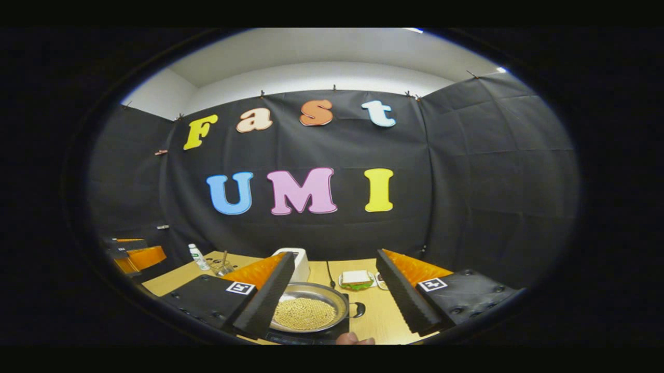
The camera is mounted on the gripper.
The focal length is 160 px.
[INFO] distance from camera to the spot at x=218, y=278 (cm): 7
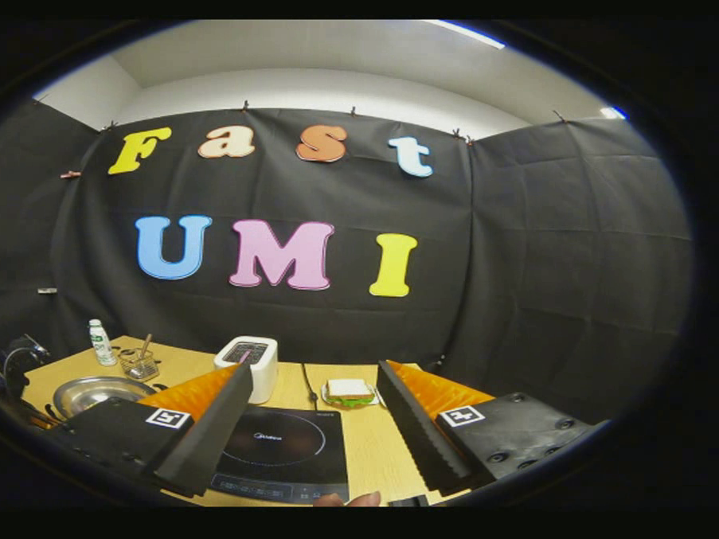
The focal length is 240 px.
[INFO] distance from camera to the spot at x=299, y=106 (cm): 83
